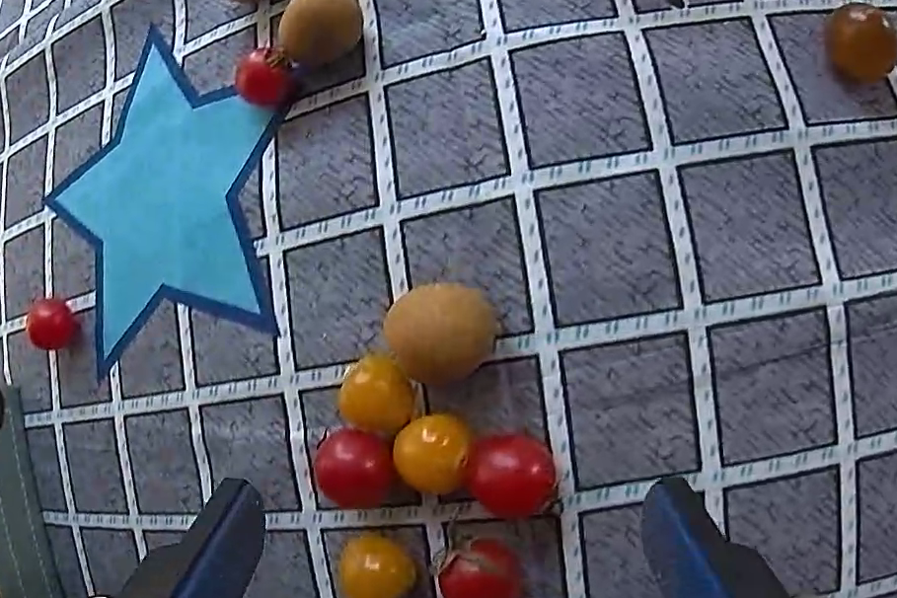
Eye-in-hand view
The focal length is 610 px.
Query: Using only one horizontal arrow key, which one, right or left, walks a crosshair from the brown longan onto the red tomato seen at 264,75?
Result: left
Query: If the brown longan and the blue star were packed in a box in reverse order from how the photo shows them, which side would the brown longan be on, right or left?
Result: left
